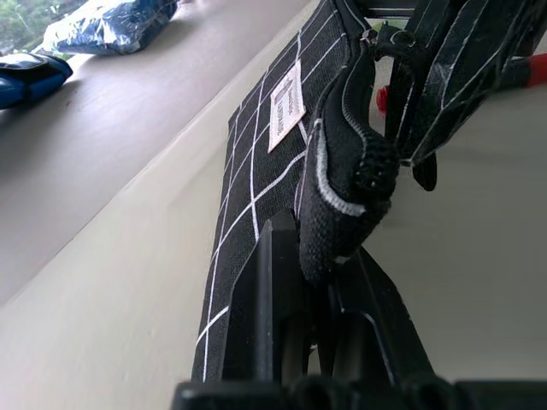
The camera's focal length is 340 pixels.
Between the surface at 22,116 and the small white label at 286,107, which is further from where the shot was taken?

The surface at 22,116

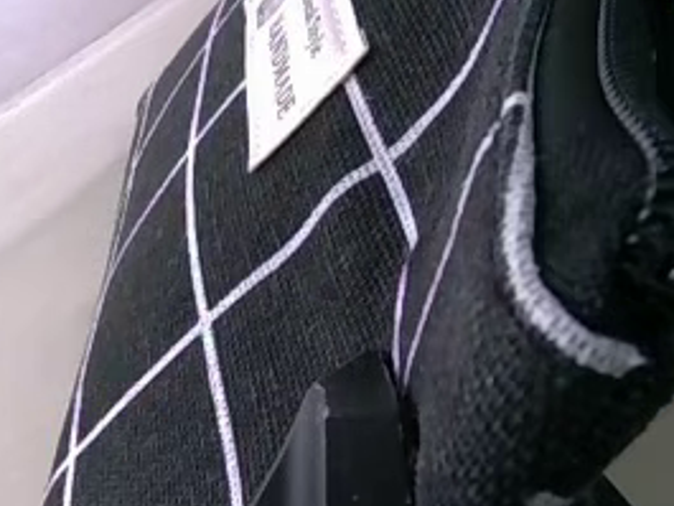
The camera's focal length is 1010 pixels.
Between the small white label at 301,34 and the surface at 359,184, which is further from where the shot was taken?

The small white label at 301,34

